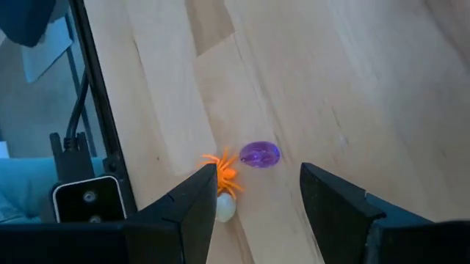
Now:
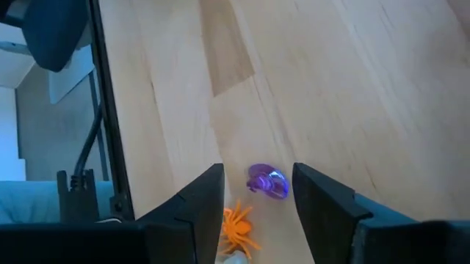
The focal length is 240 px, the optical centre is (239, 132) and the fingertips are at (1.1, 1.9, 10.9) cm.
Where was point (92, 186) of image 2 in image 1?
[85, 148]
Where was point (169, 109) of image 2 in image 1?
[154, 70]
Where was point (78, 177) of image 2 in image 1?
[71, 139]
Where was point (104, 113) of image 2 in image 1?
[90, 79]
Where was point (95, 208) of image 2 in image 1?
[90, 168]
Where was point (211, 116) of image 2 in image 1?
[196, 75]
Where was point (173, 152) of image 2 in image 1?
[161, 112]
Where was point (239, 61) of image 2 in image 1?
[219, 17]
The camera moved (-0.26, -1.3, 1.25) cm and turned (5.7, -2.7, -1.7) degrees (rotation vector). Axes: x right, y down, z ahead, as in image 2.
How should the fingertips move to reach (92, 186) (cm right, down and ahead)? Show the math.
In image 1: (85, 148)
Lens distortion: small
Without the rotation = (85, 148) rotated by (-5.7, 2.7, 1.7) degrees = (98, 167)
Shift in y = 167 - 186 = -19 px
Pixels from centre = 167 - 132 = 35 px
Depth = (focal length × move down - pixels from centre × move ahead) / shift = (240 × (-1.3) - 35 × 1.25) / (-19) = (-312 - 43.75) / (-19) = -355.75 / (-19) = 18.7 cm
Right of the camera ≈ -11.6 cm
Down from the camera ≈ 4.3 cm
From the fingertips = (right, down, depth) - fingertips = (-11.6, 4.3, 18.7) - (1.1, 1.9, 10.9) = (-12.7, 2.4, 7.8) cm
Would the fingertips close on that exact spot? no
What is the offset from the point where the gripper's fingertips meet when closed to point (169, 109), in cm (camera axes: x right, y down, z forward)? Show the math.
In image 1: (154, 70)
Lens distortion: small
Without the rotation = (154, 70) rotated by (-5.7, 2.7, 1.7) degrees = (170, 93)
Shift in y = 93 - 109 = -16 px
Pixels from centre = 93 - 132 = -39 px
Depth = (focal length × move down - pixels from centre × move ahead) / shift = (240 × (-1.3) - (-39) × 1.25) / (-16) = (-312 - (-48.75)) / (-16) = -263.25 / (-16) = 16.5 cm
Right of the camera = (x - centre x) × depth / focal length = (169 - 239) × 16.5 / 240 = -4.8 cm
Down from the camera = (y - centre y) × depth / focal length = (109 - 132) × 16.5 / 240 = -1.6 cm
From the fingertips = (right, down, depth) - fingertips = (-4.8, -1.6, 16.5) - (1.1, 1.9, 10.9) = (-5.9, -3.5, 5.6) cm
Would the fingertips close on that exact spot? no
